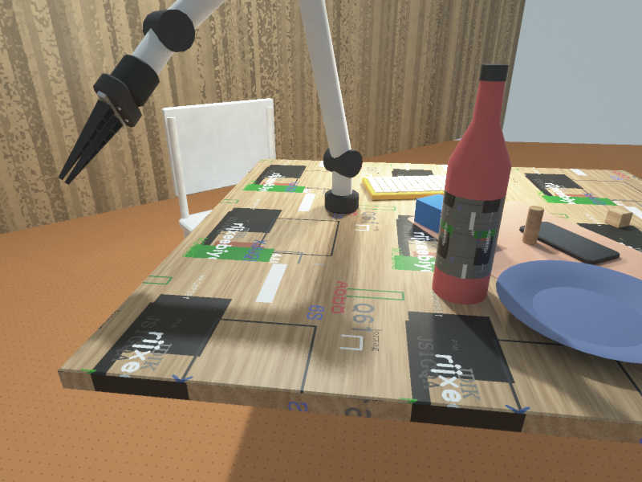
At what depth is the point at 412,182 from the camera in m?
1.024

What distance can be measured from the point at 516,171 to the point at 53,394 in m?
1.592

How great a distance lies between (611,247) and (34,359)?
1.804m

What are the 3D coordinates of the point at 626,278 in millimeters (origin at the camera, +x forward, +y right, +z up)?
(612, 432, -53)

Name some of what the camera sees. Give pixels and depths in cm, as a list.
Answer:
- cube (619,218): 81.8 cm
- plate (577,305): 57.8 cm
- bottle (474,198): 52.6 cm
- phone (574,244): 73.8 cm

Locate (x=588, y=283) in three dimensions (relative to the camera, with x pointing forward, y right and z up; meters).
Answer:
(0.622, 0.385, -0.061)

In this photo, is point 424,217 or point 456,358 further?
point 424,217

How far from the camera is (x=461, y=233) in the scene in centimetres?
55.0

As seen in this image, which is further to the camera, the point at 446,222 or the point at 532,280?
the point at 532,280

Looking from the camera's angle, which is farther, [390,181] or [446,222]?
[390,181]

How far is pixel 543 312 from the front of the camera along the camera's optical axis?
1.846 ft

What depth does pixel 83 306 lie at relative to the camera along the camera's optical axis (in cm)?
188.7

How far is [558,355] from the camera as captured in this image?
49.5cm

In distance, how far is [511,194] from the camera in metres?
0.998

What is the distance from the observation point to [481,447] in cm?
123.9

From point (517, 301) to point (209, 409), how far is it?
110.1 centimetres

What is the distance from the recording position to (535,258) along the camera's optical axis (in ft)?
2.330

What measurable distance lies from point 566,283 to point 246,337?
0.459 meters
